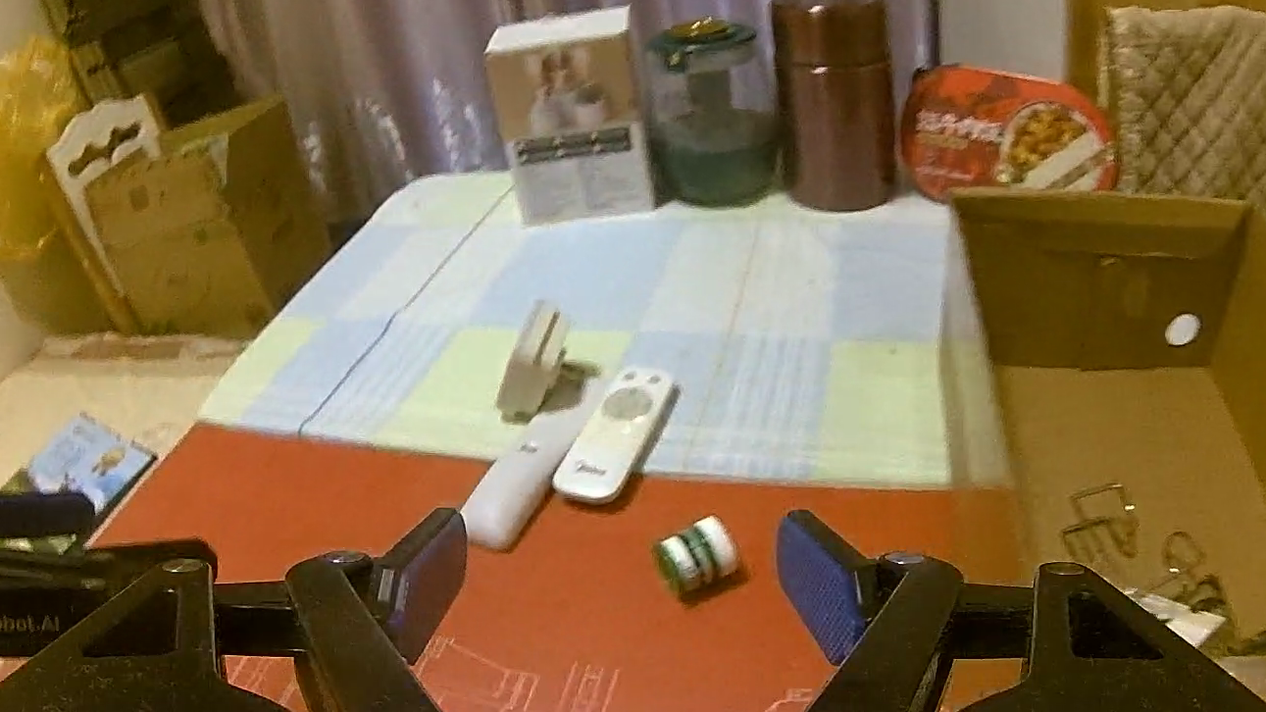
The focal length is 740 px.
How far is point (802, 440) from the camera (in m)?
0.431
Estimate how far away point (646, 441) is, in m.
0.441
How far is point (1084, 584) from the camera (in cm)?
7.6
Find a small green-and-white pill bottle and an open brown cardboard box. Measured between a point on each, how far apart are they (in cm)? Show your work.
Small green-and-white pill bottle: at (695, 556), depth ~ 34.5 cm
Open brown cardboard box: at (1114, 414), depth ~ 38.6 cm
Gap across the image ~ 28.1 cm
Depth gap = 38.6 - 34.5 = 4.1 cm
Total distance = sqrt(gap across the image**2 + depth gap**2) = sqrt(28.1**2 + 4.1**2) = 28.4 cm
